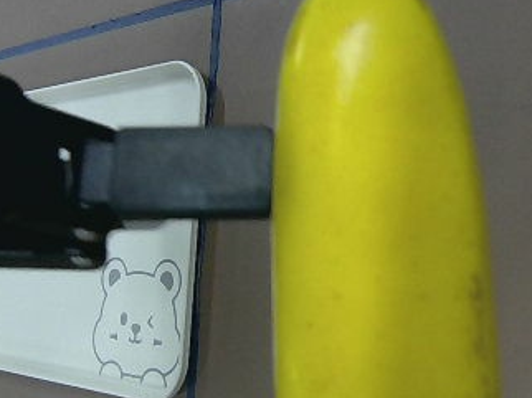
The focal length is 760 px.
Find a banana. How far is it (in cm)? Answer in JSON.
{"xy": [385, 339], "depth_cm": 12.6}
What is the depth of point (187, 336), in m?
0.575
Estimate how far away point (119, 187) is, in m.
0.195
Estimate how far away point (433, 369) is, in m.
0.126
